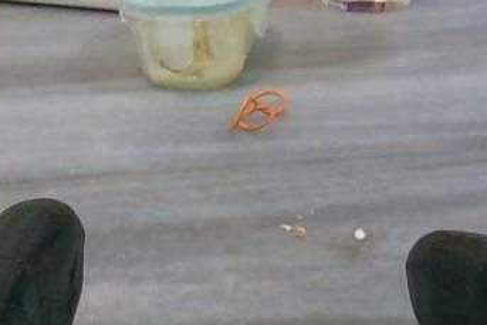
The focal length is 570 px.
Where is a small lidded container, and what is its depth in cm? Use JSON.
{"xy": [195, 14], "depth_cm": 24.8}
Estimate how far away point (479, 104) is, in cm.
24.6
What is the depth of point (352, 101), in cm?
25.6
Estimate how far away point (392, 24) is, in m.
0.33
